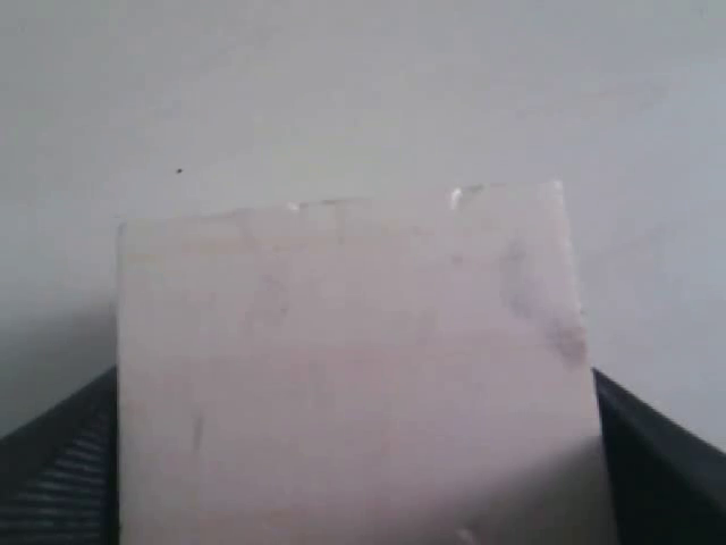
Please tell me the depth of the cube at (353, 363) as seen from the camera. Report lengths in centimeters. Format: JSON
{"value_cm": 8.1}
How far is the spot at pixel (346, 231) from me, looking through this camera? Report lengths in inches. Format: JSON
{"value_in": 3.3}
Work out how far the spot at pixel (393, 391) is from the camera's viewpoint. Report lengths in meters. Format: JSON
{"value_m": 0.080}
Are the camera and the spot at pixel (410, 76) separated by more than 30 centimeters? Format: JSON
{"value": false}
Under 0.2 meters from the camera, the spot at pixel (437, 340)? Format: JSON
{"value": true}
